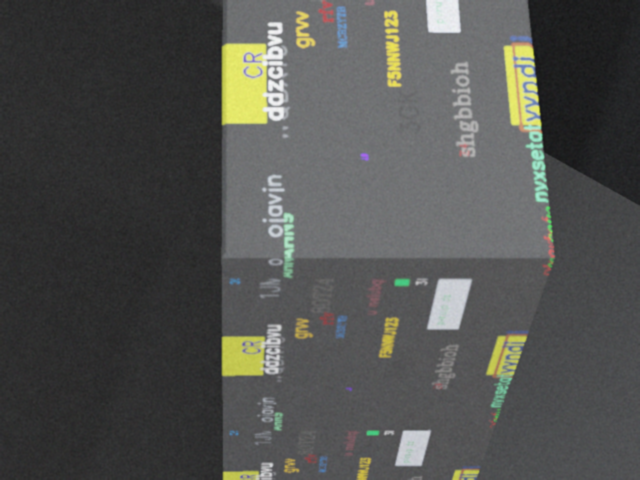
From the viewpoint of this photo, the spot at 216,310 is 603 mm away.
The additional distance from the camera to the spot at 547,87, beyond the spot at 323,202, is 299 mm.
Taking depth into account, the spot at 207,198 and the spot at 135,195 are 27 mm apart.
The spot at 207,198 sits 625 mm from the camera.
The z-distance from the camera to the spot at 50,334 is 595 mm.
